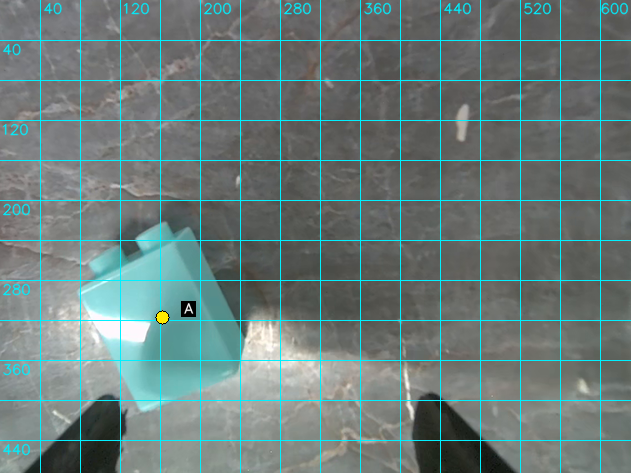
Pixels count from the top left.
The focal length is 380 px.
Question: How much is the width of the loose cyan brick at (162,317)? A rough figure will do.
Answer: 35 mm

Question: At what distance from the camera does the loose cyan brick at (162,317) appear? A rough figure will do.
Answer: 101 mm

